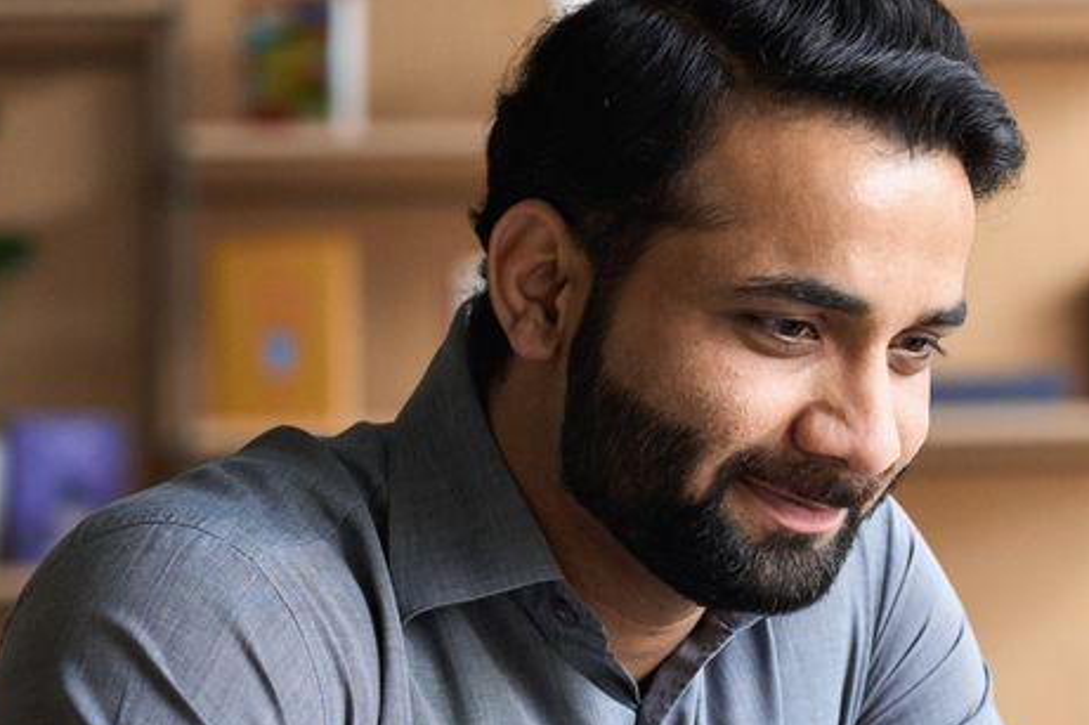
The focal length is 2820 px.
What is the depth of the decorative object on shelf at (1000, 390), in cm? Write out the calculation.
Endpoints: (931, 392), (1070, 384)
Physical size ≈ 18.8 cm
Size in pixels = sqrt((1070 - 931)^2 + (392 - 384)^2) = 139 px
Distance = focal length * physical size / size in pixels = 2820 * 18.8 / 139 = 381.4 cm
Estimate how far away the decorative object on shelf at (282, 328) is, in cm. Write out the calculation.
Endpoints: (282, 231), (282, 423)
Physical size ≈ 25.9 cm
Size in pixels = 423 - 231 = 192 px
Distance = focal length * physical size / size in pixels = 2820 * 25.9 / 192 = 380.4 cm
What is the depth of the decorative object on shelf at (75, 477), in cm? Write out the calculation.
Endpoints: (35, 412), (35, 563)
Physical size ≈ 20.3 cm
Size in pixels = 563 - 412 = 151 px
Distance = focal length * physical size / size in pixels = 2820 * 20.3 / 151 = 379.1 cm
